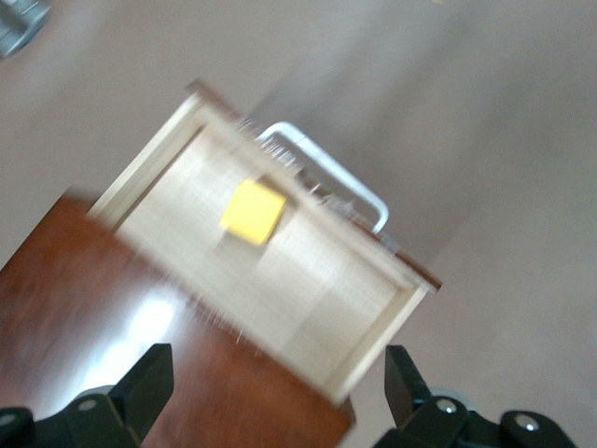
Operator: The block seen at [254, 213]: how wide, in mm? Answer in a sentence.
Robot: The width across the block seen at [254, 213] works out to 59 mm.
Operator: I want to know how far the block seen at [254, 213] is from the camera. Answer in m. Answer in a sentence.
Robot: The distance between the lens and the block seen at [254, 213] is 0.413 m.
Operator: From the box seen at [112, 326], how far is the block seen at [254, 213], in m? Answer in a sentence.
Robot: Measured in 3D, the distance from the box seen at [112, 326] to the block seen at [254, 213] is 0.181 m.
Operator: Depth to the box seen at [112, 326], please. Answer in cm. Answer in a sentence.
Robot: The camera is separated from the box seen at [112, 326] by 32.7 cm.
